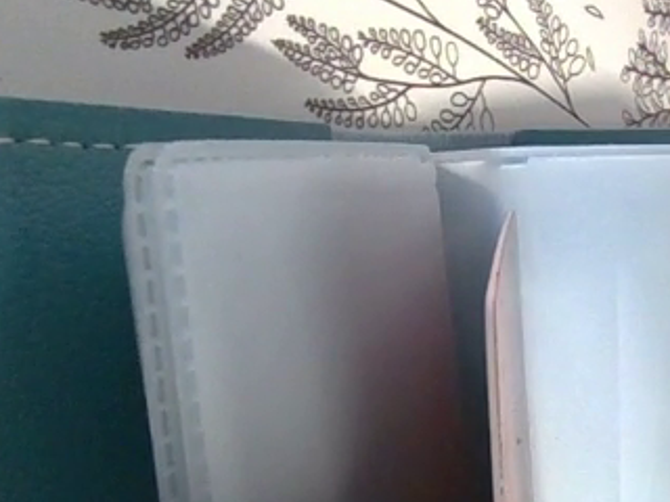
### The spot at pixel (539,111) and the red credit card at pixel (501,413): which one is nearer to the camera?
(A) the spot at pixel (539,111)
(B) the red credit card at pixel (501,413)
B

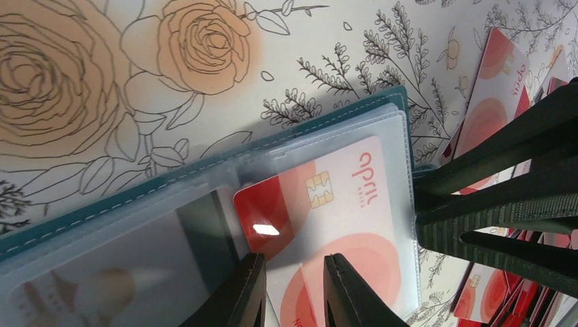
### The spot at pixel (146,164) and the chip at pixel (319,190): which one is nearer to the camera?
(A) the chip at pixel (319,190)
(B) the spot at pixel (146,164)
B

